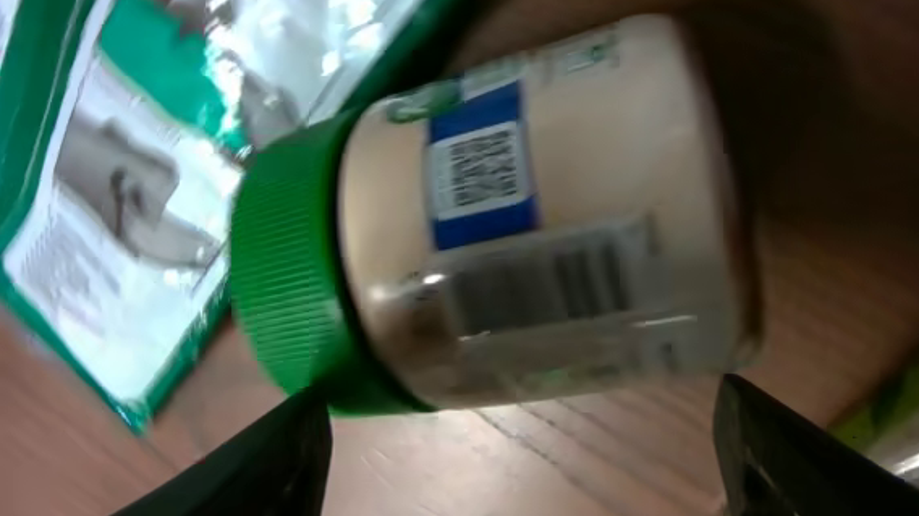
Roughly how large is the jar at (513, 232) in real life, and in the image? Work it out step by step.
True size ≈ 8.3 cm
Edge pixels: (233, 297), (730, 182)
Size in the image = √((730 − 233)² + (297 − 182)²) = 510 px
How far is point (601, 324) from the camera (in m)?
0.08
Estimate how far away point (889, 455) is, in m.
0.11
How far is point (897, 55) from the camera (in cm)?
11.4
